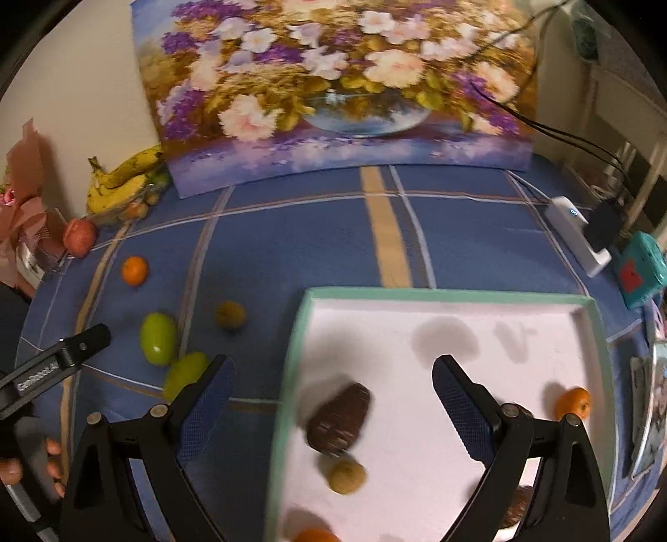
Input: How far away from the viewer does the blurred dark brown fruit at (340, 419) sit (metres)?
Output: Approx. 0.143 m
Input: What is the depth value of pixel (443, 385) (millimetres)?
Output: Approx. 93 mm
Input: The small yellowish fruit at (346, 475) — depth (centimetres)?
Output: Approx. 13.0 cm
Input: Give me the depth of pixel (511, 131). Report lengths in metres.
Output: Approx. 0.265 m
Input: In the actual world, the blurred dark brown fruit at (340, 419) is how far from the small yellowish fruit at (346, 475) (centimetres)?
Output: Approx. 4.1 cm
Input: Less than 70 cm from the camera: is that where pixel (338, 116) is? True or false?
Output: True
